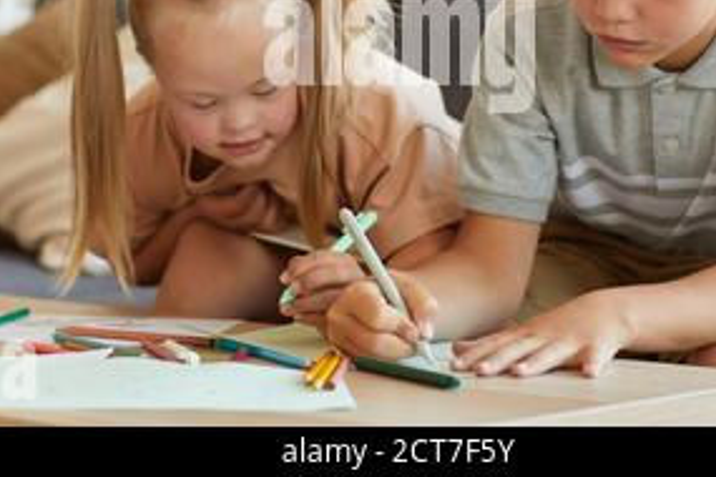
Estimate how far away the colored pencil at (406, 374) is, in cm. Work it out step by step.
Opposite edges: (352, 360), (460, 383)
True span across the line of sight ≈ 6.4 cm
Span in pixels = √((460 − 352)² + (383 − 360)²) = 110 px
Focal length ≈ 2860 px
Depth = focal length × true span / span in pixels = 2860 × 6.4 / 110 = 166.4 cm
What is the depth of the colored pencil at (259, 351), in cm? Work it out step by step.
Opposite edges: (211, 340), (308, 364)
True span across the line of sight ≈ 6.0 cm
Span in pixels = √((308 − 211)² + (364 − 340)²) = 100 px
Depth = focal length × true span / span in pixels = 2860 × 6.0 / 100 = 171.6 cm
